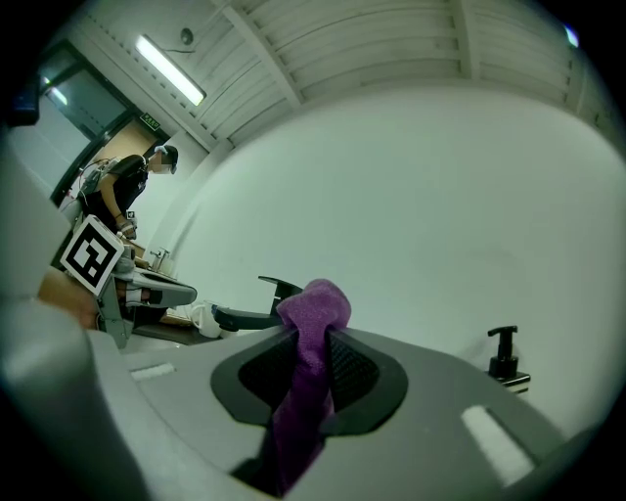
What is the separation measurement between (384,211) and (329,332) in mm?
291

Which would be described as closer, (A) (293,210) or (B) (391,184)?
(B) (391,184)

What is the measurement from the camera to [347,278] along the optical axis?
0.925 feet

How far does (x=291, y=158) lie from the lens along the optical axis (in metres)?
0.629

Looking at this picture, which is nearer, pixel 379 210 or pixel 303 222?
pixel 379 210

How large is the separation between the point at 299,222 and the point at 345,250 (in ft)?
0.542

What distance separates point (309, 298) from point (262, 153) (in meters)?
1.109

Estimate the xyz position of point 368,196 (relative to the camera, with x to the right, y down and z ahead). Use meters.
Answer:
(0.134, -0.130, 0.341)

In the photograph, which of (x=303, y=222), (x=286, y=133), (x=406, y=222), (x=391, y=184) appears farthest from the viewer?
(x=286, y=133)

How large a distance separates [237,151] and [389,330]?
2090mm

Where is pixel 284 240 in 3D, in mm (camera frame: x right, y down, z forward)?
(-84, -25, 408)

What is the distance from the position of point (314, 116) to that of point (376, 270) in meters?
1.116

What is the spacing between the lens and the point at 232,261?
0.481m

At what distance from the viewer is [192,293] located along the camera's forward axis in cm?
18.5

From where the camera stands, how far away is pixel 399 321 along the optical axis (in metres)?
0.209

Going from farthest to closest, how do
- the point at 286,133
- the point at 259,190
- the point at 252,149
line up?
the point at 252,149, the point at 286,133, the point at 259,190

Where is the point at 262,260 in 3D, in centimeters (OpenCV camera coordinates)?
(-14.9, 3.4, 41.2)

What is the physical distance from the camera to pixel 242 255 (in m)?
0.468

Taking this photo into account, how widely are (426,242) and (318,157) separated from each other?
1.618 ft

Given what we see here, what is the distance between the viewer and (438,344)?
0.164m

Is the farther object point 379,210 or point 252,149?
point 252,149

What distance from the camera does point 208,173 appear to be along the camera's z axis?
1655 millimetres

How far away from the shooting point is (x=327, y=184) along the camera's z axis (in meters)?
0.428
